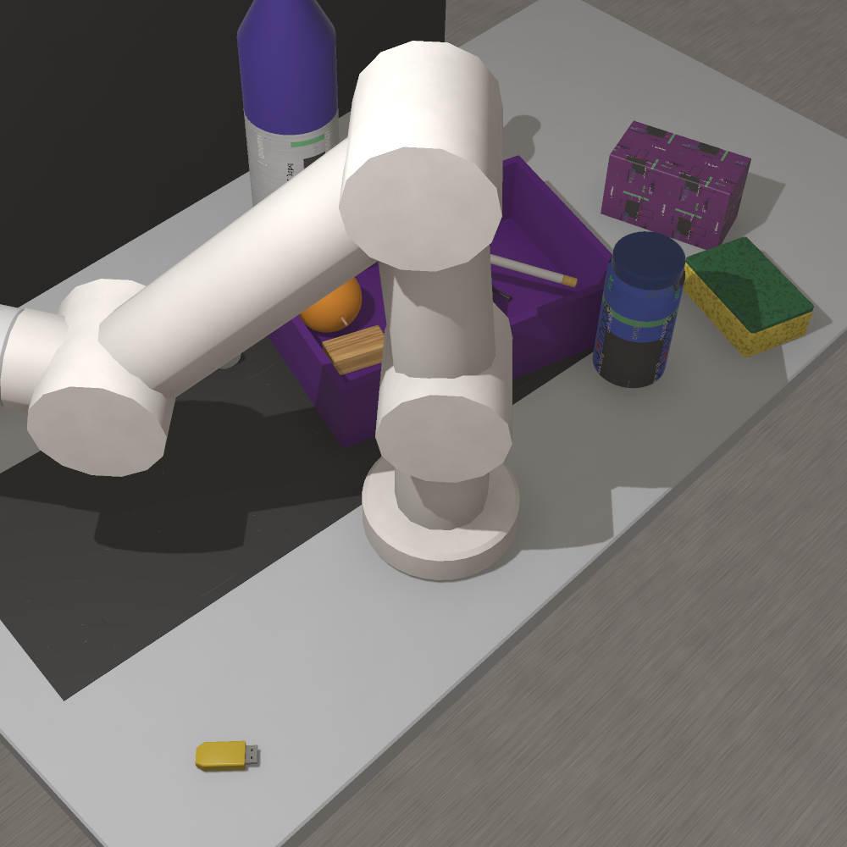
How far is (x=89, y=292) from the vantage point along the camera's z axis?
102.2cm

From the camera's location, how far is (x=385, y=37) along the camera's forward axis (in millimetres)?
1843

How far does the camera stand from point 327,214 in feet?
2.892

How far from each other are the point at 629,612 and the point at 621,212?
625 millimetres

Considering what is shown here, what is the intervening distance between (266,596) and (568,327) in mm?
377

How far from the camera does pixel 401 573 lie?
3.739 feet

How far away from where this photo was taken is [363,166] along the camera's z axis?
82.6cm

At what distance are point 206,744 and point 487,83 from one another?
1.696 feet

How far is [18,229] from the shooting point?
154.9 cm

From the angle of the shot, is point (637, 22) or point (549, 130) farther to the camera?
point (637, 22)

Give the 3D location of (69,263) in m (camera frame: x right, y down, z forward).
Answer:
(-0.419, -0.189, 1.640)

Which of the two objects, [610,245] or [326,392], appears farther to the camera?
[610,245]

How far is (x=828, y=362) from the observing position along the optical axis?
84.20 inches

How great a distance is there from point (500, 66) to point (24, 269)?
59.7 cm

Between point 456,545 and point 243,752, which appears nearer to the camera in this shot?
point 243,752

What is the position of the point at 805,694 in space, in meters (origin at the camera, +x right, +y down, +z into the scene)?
(0.484, 0.344, 1.757)

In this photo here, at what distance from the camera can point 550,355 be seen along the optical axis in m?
1.287
